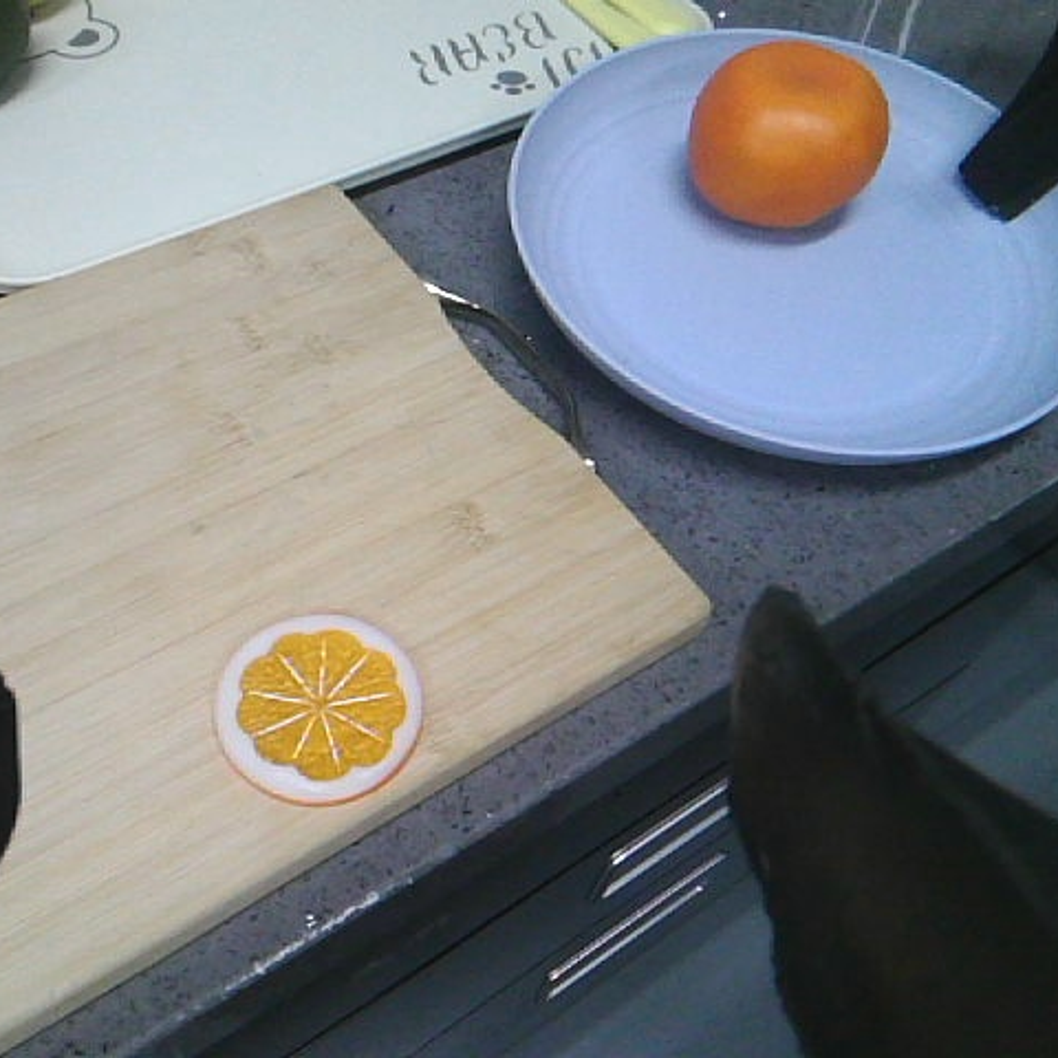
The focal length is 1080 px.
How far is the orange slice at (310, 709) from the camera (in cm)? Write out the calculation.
True size ≈ 5.7 cm
Endpoints: (217, 709), (419, 709)
Apparent size = 419 − 217 = 202 px
Depth = focal length × true size / apparent size = 1080 × 5.7 / 202 = 30.5 cm
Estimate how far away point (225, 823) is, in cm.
28.8
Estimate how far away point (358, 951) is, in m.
0.302
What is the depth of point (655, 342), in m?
0.414
